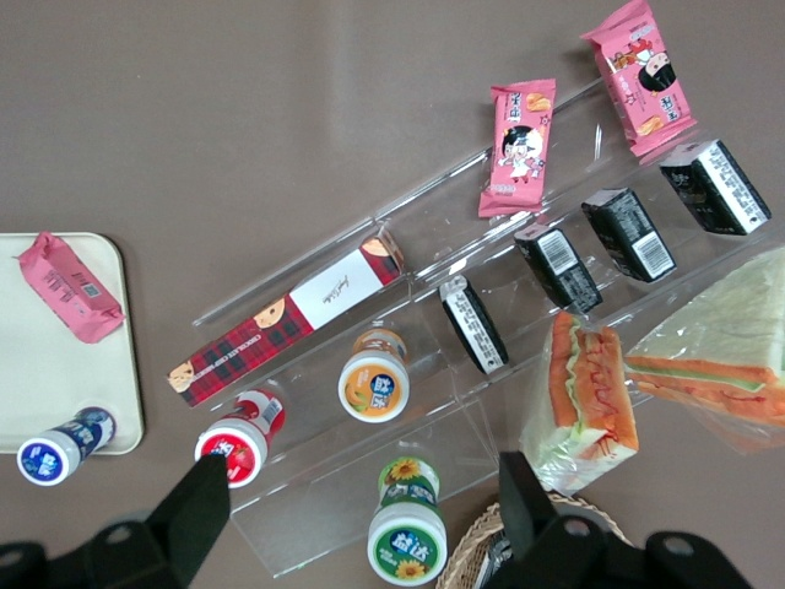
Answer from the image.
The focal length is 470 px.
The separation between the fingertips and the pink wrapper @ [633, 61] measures 415 mm.
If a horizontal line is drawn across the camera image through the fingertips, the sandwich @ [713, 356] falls above it.
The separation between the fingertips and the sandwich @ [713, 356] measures 254 mm.
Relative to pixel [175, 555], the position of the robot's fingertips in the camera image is higher.
